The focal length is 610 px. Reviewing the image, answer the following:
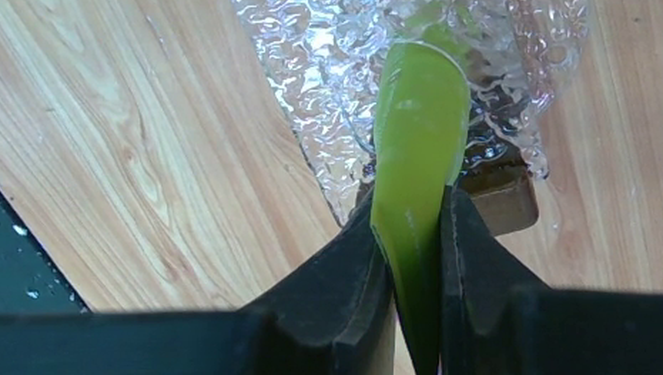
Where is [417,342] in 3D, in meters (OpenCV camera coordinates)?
(0.015, 0.027, 0.110)

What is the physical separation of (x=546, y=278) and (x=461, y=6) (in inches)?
7.33

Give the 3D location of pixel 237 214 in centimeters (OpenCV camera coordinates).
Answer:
(-4.5, 1.3, 31.5)

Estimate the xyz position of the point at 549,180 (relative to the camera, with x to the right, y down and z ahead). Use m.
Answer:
(0.102, -0.003, 0.276)

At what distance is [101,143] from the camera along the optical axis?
30.3cm

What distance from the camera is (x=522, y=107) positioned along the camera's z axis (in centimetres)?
18.6

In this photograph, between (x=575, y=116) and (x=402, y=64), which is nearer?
(x=402, y=64)

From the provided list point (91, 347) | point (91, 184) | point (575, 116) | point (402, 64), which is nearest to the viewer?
point (91, 347)

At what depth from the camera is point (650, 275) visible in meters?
0.297

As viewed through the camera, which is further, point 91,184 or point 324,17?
point 91,184

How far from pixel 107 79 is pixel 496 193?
7.26 inches

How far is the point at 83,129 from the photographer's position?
0.986 feet

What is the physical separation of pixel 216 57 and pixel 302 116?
0.091 meters

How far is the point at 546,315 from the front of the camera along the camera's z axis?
0.116 ft

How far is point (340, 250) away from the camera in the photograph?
0.102m

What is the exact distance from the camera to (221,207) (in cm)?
31.4

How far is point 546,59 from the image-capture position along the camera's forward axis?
0.796 feet

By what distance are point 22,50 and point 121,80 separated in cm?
4.4

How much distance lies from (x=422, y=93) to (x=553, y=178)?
14.7 centimetres

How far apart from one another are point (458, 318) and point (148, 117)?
9.57 inches

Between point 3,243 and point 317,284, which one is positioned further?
point 3,243

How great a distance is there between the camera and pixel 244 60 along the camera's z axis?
267 mm

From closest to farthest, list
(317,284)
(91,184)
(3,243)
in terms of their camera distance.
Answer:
(317,284)
(91,184)
(3,243)
